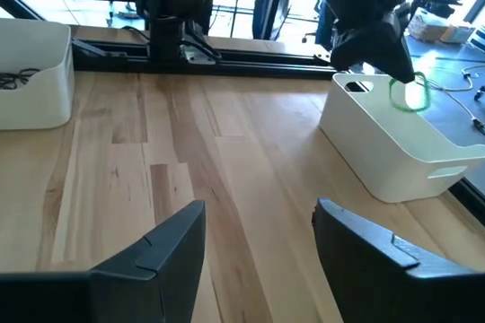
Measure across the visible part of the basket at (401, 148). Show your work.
Real size ~ 20.4 cm
Edge pixels: (326, 97), (451, 186)
Size in the image = sqrt((451 - 326)**2 + (186 - 97)**2) = 153 px
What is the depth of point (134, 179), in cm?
32.3
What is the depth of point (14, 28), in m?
0.38
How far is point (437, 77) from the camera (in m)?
3.21
